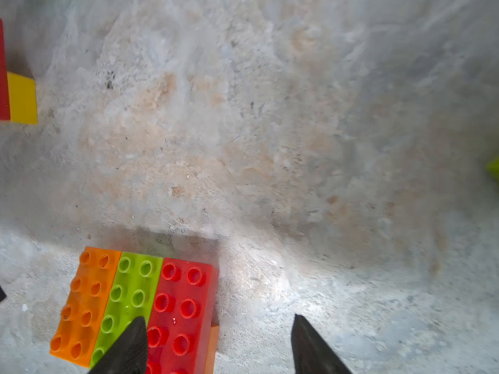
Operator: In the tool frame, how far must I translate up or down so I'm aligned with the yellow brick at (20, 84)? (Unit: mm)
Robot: Up 76 mm.
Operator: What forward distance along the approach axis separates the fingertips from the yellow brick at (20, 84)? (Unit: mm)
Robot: Around 132 mm.
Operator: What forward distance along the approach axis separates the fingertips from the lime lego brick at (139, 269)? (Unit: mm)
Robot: Around 43 mm.
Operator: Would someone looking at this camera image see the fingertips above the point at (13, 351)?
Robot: Yes.
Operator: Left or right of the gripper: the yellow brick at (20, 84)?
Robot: Left.
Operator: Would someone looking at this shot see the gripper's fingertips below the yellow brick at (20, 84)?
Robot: Yes.
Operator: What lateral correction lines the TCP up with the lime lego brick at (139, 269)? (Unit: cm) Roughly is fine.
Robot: Left 5 cm.
